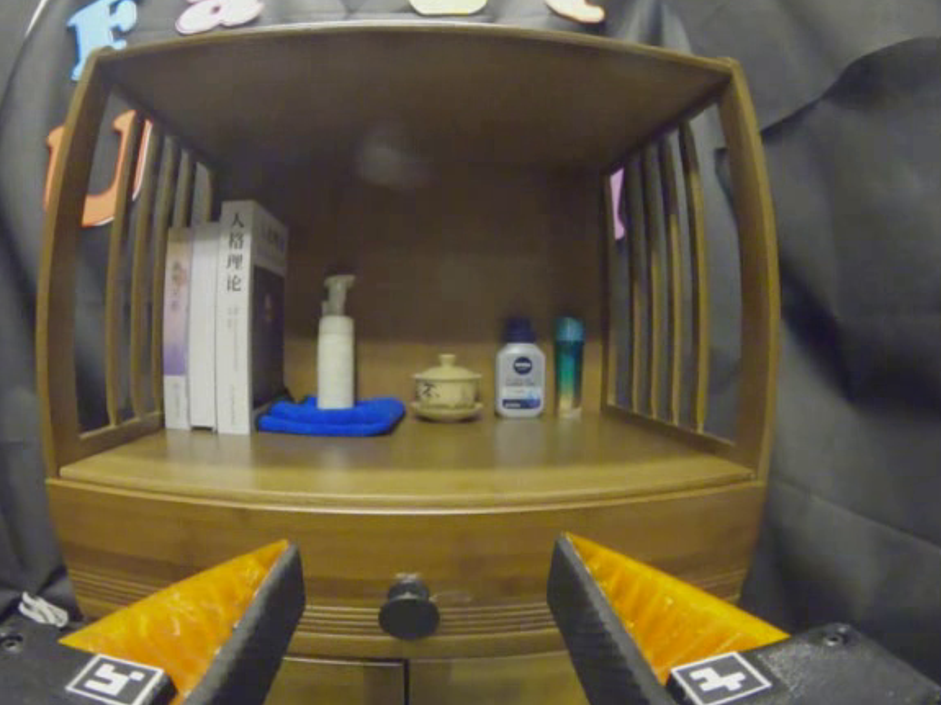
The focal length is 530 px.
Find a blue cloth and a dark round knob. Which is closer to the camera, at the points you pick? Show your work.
Blue cloth: pixel (369, 419), depth ~ 53.6 cm
Dark round knob: pixel (411, 612), depth ~ 28.8 cm
Depths: 28.8 < 53.6
Closer to the camera: dark round knob
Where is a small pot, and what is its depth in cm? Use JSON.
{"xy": [449, 386], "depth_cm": 60.8}
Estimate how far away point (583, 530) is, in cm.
32.4
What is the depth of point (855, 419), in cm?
64.9
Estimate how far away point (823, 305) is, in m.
0.723
